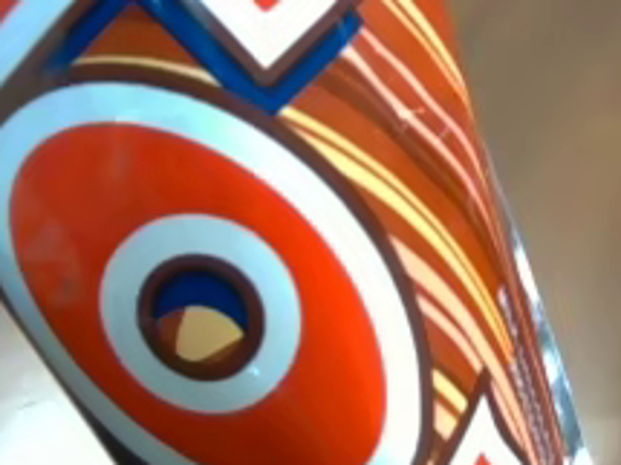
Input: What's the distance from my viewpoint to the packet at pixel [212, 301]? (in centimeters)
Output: ~6.1 centimeters
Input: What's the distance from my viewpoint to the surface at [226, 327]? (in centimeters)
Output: ~6.2 centimeters
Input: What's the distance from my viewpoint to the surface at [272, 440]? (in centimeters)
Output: ~6.2 centimeters
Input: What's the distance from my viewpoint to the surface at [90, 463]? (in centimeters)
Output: ~18.6 centimeters
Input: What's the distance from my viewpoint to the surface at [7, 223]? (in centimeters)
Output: ~6.1 centimeters
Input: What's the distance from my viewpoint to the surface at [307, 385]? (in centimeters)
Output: ~6.2 centimeters
